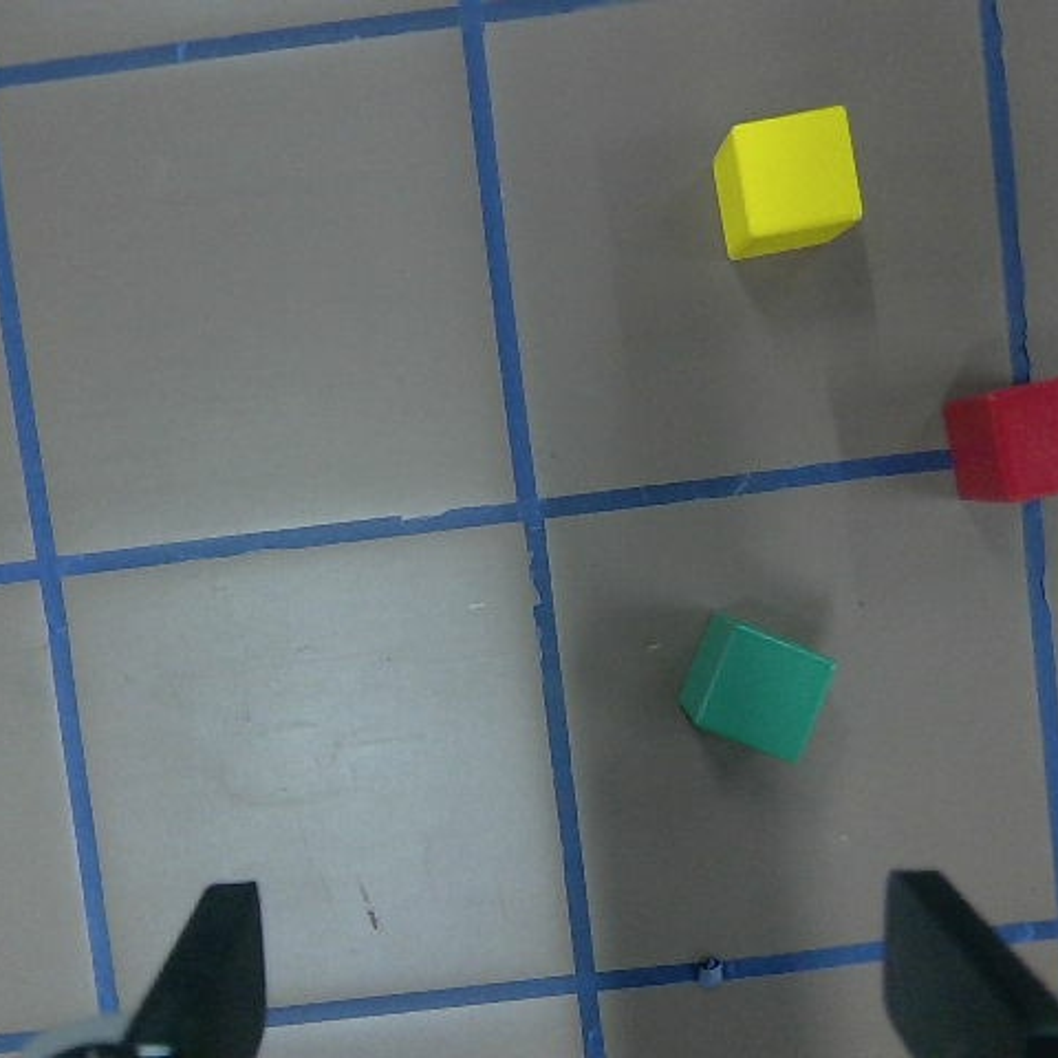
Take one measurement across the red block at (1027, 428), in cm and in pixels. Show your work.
Physical size ~ 4.9 cm
Edges: (1019, 386), (1041, 496)
Size in pixels = sqrt((1041 - 1019)**2 + (496 - 386)**2) = 112 px
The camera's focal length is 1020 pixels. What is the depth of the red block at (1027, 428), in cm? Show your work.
Distance = focal length * physical size / size in pixels = 1020 * 4.9 / 112 = 44.6 cm
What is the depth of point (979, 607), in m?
0.50
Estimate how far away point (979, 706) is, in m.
0.50
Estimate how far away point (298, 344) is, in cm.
49.5
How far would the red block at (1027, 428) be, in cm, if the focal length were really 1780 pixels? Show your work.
Distance = focal length * physical size / size in pixels = 1780 * 4.9 / 112 = 77.9 cm
